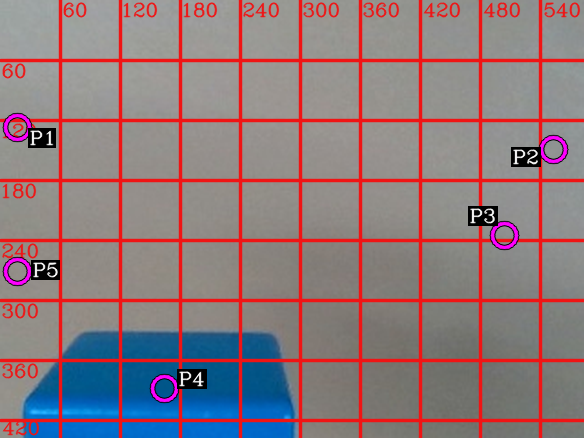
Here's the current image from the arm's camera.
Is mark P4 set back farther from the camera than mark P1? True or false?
false
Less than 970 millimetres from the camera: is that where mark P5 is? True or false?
true
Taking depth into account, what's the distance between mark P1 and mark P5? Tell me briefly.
It's about 93 millimetres.
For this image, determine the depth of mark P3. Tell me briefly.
Its depth is about 455 millimetres.
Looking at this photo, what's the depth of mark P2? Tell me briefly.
Looks like 447 millimetres.
